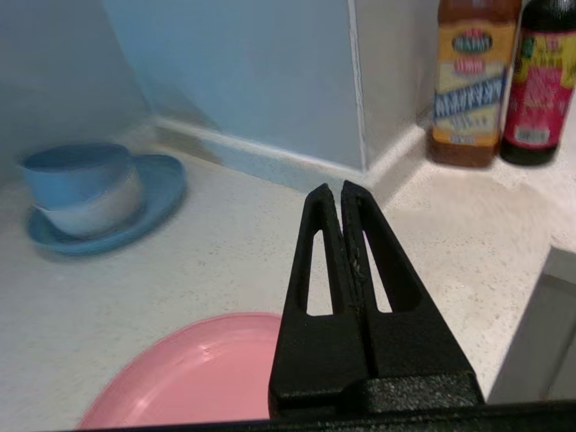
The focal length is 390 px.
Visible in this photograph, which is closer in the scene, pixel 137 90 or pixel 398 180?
pixel 398 180

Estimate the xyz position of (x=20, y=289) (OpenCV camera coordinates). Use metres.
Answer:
(-0.295, 0.081, 0.450)

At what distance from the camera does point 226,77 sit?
1.555ft

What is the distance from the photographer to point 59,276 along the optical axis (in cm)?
45.2

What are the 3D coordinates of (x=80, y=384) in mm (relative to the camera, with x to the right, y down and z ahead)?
(-171, 139, 331)

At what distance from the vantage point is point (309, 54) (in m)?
0.366

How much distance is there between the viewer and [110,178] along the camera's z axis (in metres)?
0.446

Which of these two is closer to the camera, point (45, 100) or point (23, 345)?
point (23, 345)

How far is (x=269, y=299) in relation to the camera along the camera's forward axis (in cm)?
36.3

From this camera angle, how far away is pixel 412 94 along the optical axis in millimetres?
435

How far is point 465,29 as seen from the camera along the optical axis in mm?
361

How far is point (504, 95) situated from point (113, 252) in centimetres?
47.0

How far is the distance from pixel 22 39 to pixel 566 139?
70.5 centimetres

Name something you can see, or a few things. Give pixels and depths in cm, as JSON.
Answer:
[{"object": "pink plate", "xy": [191, 371], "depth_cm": 31.1}]

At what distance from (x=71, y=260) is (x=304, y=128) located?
1.022ft

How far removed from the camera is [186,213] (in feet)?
1.647

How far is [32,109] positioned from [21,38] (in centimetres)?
9.0
